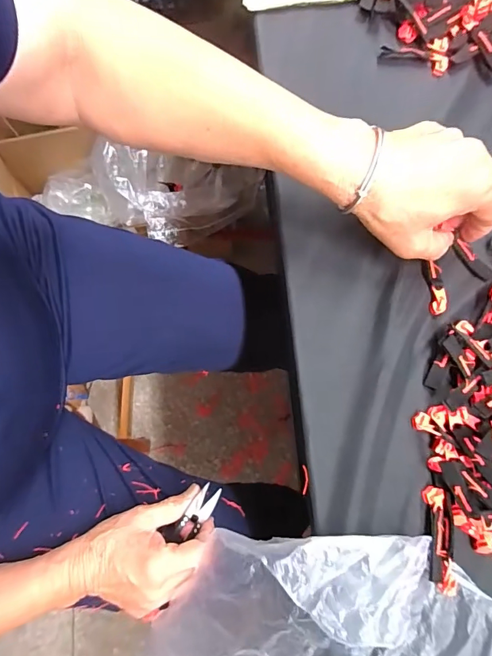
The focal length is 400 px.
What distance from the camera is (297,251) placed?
34.5cm

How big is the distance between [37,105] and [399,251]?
0.271 m

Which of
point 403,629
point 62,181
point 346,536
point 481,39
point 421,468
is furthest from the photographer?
point 62,181

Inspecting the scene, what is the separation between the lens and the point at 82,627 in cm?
93.8

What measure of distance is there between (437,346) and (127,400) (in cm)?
77.1

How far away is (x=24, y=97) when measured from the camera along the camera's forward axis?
249 millimetres

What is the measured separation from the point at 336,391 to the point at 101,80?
26.8 cm

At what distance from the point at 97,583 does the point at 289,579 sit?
0.184m

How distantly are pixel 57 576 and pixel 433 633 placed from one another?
0.962ft

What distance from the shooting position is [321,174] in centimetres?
28.1

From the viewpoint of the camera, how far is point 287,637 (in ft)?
0.944

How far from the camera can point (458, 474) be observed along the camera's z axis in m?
0.294

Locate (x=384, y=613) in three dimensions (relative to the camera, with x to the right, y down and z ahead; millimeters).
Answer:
(85, 179, 249)

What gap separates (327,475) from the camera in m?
0.299

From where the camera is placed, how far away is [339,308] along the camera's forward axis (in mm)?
334

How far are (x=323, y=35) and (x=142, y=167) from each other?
16.16 inches

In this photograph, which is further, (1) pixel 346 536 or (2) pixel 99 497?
(2) pixel 99 497

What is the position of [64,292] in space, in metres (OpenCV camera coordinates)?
(-0.190, -0.035, 0.415)

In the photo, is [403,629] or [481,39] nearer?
[403,629]

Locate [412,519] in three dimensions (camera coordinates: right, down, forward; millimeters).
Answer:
(121, 142, 297)

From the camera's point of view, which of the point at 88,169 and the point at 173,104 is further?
the point at 88,169

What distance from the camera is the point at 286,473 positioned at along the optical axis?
1037mm

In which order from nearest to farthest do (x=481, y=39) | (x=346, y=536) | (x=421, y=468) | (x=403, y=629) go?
(x=403, y=629)
(x=346, y=536)
(x=421, y=468)
(x=481, y=39)
